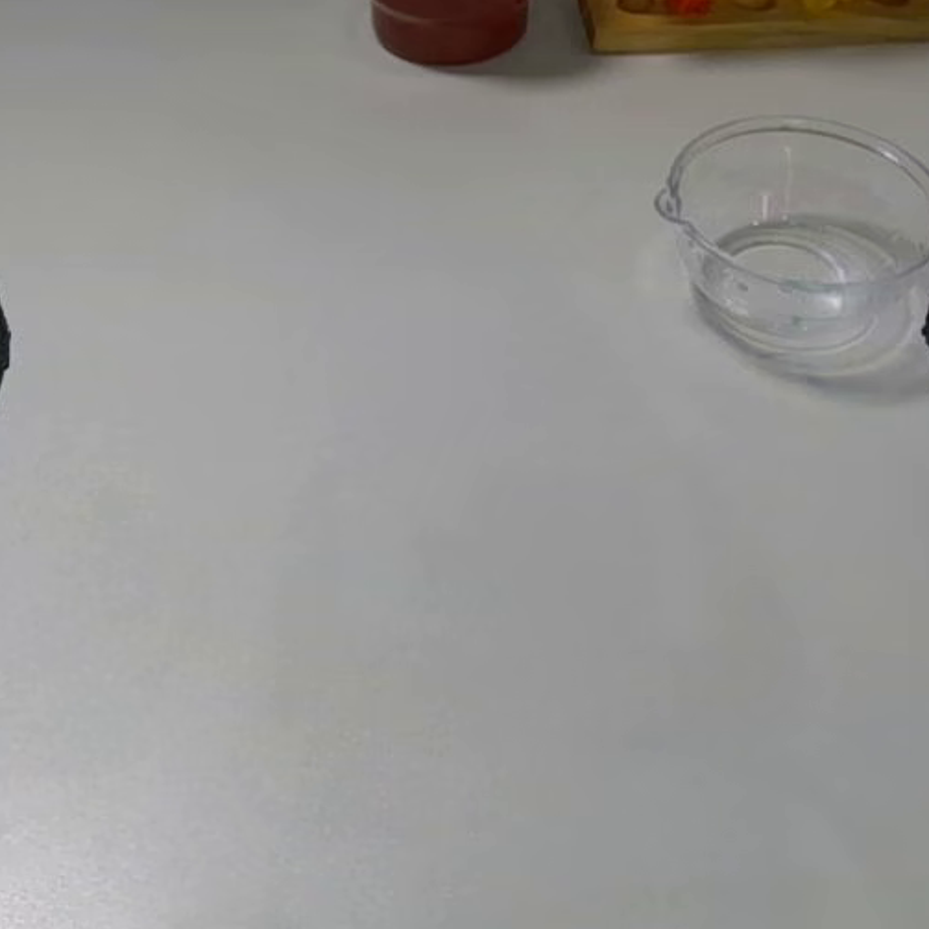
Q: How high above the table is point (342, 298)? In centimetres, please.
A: 0.0 cm.
